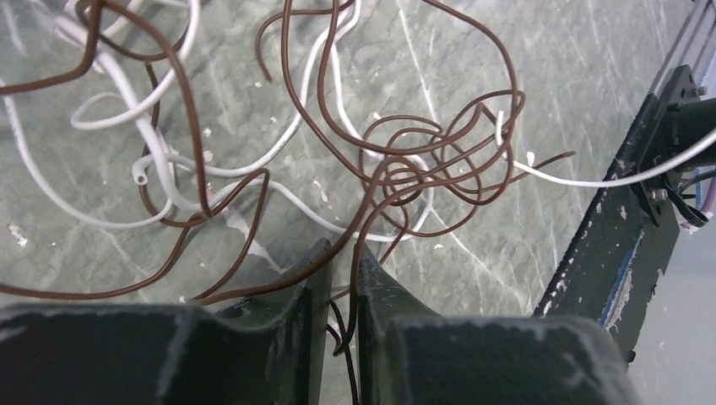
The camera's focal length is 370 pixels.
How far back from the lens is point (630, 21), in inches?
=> 13.6 in
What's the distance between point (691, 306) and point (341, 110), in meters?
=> 0.434 m
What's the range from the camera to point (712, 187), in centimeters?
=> 42.2 cm
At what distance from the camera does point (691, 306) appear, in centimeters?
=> 37.2 cm
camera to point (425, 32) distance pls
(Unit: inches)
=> 7.8 in
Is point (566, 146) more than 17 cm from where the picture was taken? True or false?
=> True
